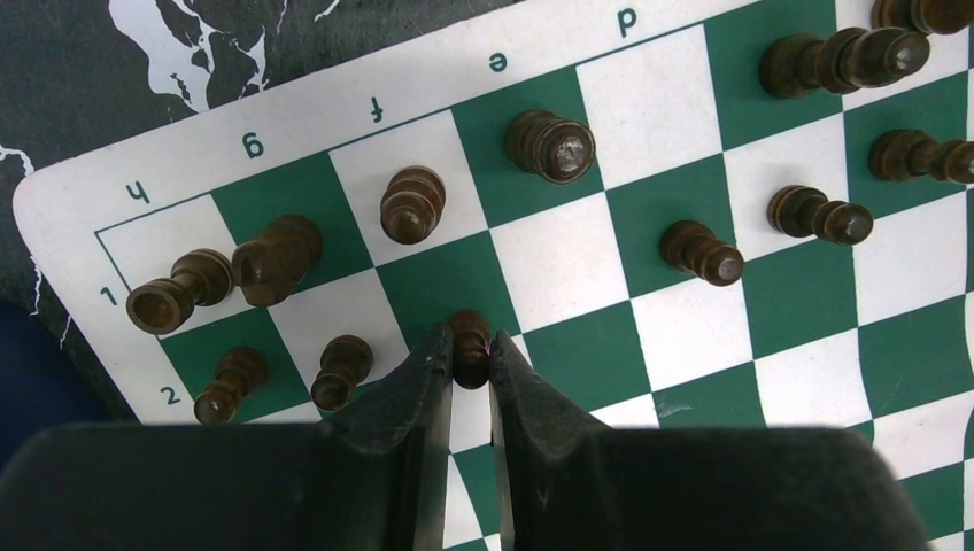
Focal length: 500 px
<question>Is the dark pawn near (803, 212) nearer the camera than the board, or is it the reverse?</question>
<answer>The dark pawn</answer>
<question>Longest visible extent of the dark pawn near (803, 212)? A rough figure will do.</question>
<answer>About 3cm</answer>
